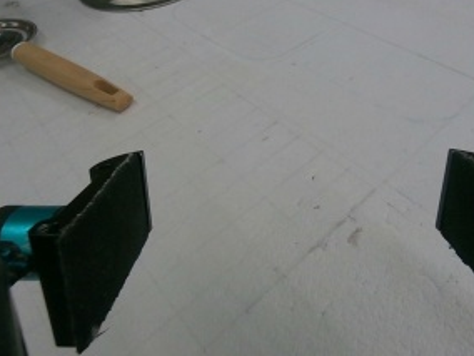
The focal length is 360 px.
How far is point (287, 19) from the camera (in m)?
0.337
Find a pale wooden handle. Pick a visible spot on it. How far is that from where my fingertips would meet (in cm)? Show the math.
Where the fingertips would meet: pixel (283, 176), depth ~ 11.2 cm
Pale wooden handle: pixel (52, 67), depth ~ 27.5 cm
Forward = object depth - fingertip depth = 27.5 - 11.2 = 16.3 cm
Right of the fingertips ~ -16.3 cm
Down from the fingertips ~ -7.3 cm
Straight-line distance = sqrt(forward**2 + right**2 + down**2) = sqrt(16.3**2 + (-16.3)**2 + (-7.3)**2) = 24.2 cm
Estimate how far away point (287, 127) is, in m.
0.238
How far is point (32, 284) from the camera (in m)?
0.175
